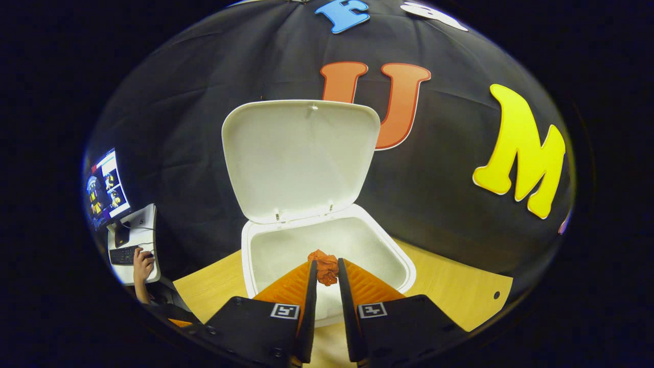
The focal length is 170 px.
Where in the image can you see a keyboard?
[122, 254]

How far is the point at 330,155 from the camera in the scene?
22.6 centimetres

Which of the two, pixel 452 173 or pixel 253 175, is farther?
pixel 452 173

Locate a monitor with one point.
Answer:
[106, 186]

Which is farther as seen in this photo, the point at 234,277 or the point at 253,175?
the point at 234,277

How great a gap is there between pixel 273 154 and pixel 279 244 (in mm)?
186

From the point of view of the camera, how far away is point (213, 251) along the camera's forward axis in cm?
73.9

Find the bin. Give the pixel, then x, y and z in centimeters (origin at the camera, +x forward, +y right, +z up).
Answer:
(327,240), at (32.2, -0.1, -12.1)

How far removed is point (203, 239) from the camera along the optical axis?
682 mm

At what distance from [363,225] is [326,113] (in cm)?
22.0

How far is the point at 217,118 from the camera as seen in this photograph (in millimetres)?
512

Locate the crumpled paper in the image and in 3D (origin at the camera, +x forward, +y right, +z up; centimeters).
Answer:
(326, 267), at (13.2, -0.1, -8.0)

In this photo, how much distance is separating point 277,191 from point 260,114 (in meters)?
0.13

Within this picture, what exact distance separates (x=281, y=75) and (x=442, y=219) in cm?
81.3

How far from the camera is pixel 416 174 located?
373mm

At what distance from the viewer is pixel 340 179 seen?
0.26 meters

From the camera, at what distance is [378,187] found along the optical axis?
18.30 inches

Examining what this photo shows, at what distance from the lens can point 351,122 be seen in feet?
0.66

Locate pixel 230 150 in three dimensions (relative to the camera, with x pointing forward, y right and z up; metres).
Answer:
(0.162, -0.114, 0.051)

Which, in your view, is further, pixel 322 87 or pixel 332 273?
pixel 322 87

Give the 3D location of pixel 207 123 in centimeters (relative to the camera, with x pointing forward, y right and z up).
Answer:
(49.1, -50.1, 30.9)
